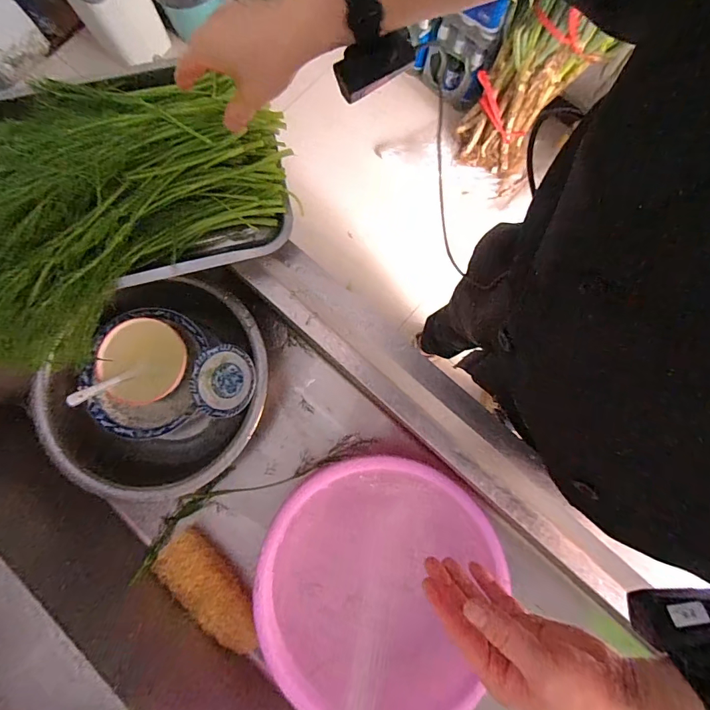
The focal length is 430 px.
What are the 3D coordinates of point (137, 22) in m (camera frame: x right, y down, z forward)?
(-0.662, -1.012, 1.155)

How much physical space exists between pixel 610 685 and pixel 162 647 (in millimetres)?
511

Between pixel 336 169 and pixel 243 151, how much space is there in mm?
970

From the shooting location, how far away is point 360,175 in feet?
4.42

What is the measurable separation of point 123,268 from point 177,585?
0.46 metres

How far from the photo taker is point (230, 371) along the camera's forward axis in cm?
66.7

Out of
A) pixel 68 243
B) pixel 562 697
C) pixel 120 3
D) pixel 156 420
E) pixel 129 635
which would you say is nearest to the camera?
pixel 562 697

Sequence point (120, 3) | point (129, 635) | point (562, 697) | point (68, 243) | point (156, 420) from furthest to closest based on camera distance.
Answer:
point (120, 3)
point (156, 420)
point (129, 635)
point (68, 243)
point (562, 697)

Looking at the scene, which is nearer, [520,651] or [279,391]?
[520,651]

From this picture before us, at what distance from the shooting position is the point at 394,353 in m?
0.52

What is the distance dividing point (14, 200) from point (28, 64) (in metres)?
1.33

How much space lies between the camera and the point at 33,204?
1.372 ft

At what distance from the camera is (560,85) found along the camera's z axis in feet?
3.67

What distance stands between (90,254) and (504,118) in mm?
1220

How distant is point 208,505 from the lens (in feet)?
2.38

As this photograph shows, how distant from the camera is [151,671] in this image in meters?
0.55

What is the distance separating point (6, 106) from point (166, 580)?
663mm

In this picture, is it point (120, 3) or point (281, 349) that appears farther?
point (120, 3)

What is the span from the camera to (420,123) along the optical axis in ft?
4.36

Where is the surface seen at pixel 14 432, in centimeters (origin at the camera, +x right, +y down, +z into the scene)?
(-49.4, 10.6, 62.7)

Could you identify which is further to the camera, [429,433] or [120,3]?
[120,3]

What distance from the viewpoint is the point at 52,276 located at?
44.1cm

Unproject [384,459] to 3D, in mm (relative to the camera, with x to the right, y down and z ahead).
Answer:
(42, 142, 635)
